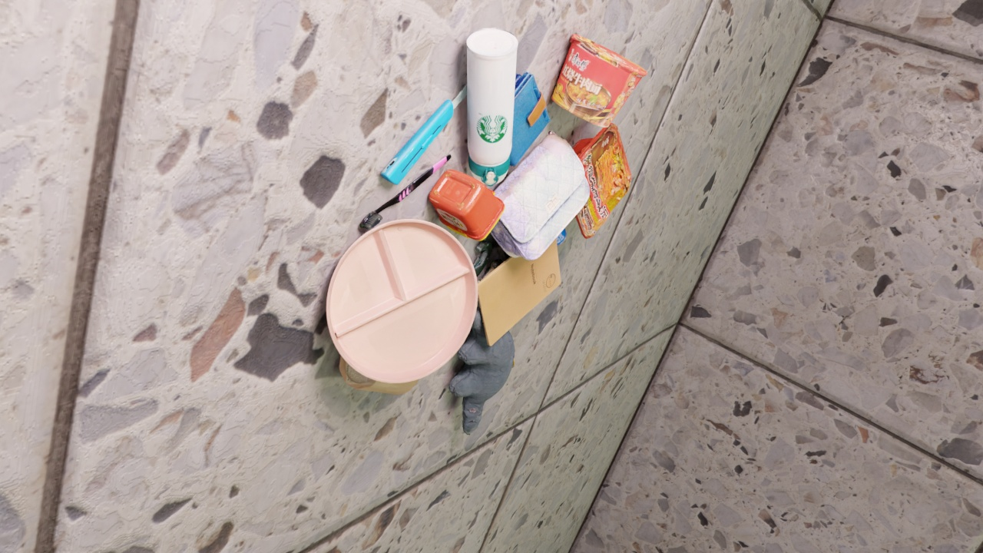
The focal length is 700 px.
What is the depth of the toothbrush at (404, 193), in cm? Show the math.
Opposite edges: (358, 231), (449, 155)
Physical span across the view ~ 16.2 cm
Span in the image = sqrt((449 - 358)**2 + (231 - 155)**2) = 119 px
Depth = focal length * physical span / span in the image = 700 * 16.2 / 119 = 95.3 cm
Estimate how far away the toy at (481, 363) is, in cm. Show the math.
Opposite edges: (509, 332), (463, 432)
Physical span across the view ~ 21.3 cm
Span in the image = sqrt((509 - 463)**2 + (432 - 332)**2) = 110 px
Depth = focal length * physical span / span in the image = 700 * 21.3 / 110 = 135.5 cm
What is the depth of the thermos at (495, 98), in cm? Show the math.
Opposite edges: (492, 28), (492, 187)
Physical span across the view ~ 22.1 cm
Span in the image = 187 - 28 = 159 px
Depth = focal length * physical span / span in the image = 700 * 22.1 / 159 = 97.3 cm
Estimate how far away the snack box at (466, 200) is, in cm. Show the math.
Opposite edges: (434, 184), (495, 225)
Physical span across the view ~ 10.7 cm
Span in the image = sqrt((495 - 434)**2 + (225 - 184)**2) = 73 px
Depth = focal length * physical span / span in the image = 700 * 10.7 / 73 = 102.6 cm
